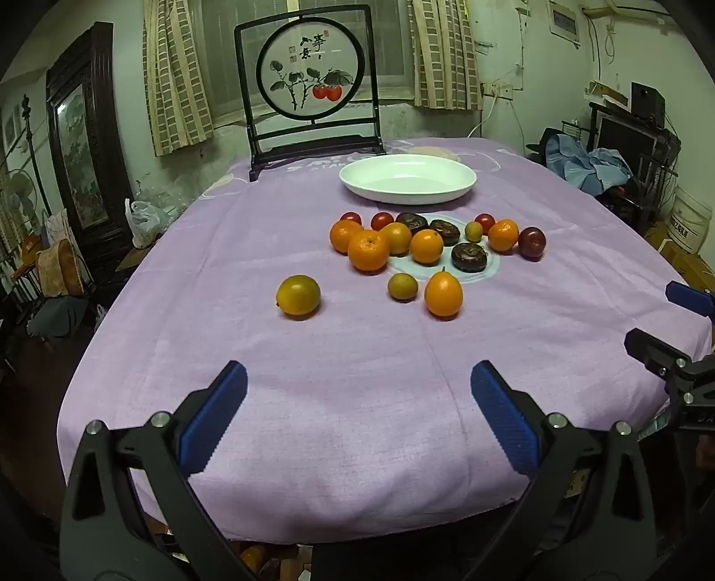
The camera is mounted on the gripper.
I want to know how far point (288, 480) is from the camera. Give it in mm.
133 mm
I want to know how far point (225, 469) is from the camera. Give it in mm.
136 mm
I want to know how far point (493, 202) is from the camera. Give it in mm.
423 mm
I want to know how far point (451, 115) is from the camera. Give it in mm.
1150 mm
I want to know how far point (194, 127) is from the camera. Give it in mm.
973 mm
I want to know how far point (219, 194) is from the camera. Give it in mm.
542 mm
What's the range from the camera to point (500, 425), in mm?
76 mm
Can you measure point (288, 480) to point (500, 425), in mm?
130 mm
